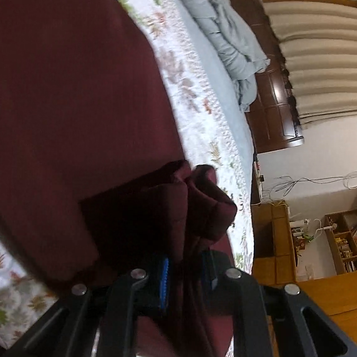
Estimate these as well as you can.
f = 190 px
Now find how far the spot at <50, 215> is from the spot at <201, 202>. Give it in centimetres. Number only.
8.4
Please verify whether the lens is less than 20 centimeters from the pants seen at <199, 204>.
Yes
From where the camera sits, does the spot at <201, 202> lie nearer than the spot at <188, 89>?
Yes
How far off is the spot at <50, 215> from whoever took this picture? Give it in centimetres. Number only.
8.8
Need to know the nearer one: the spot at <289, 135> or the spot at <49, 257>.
spot at <49, 257>
